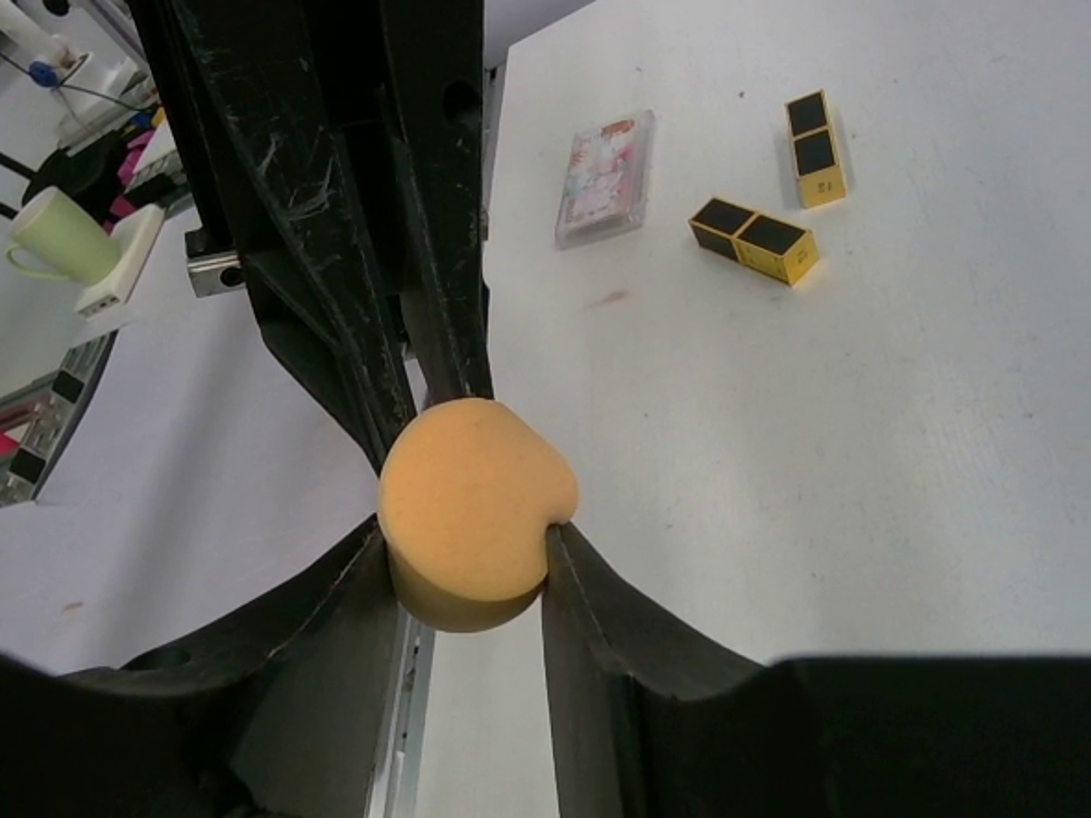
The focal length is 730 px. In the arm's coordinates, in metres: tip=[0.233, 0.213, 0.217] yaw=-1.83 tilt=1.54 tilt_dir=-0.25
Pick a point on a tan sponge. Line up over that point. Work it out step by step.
Tan sponge: pixel (472, 506)
Going straight down, the gripper lands at: (718, 763)
Gap right in the image ≈ 0.013 m, ignoring height (the point only appears left of the landing spot because of the viewpoint)
Gap up in the image ≈ -0.010 m, ignoring height (the point only appears above the landing spot because of the viewpoint)
Image right, in the arm's axes = (cos(yaw), sin(yaw)) = (cos(-1.83), sin(-1.83)) = (-0.256, -0.967)
Image up, in the arm's axes = (-sin(yaw), cos(yaw)) = (0.967, -0.256)
Move = gap right × image right + gap up × image up = 0.013 × (-0.256, -0.967) + (-0.010) × (0.967, -0.256) = (-0.013, -0.010) m
Goal = tip + move = (0.233, 0.213) + (-0.013, -0.010) = (0.220, 0.203) m
Length of the move = √((-0.013)² + (-0.010)²) = 0.016 m
Lined up already (within 0.02 m)? 0.016 < 0.02, so yes
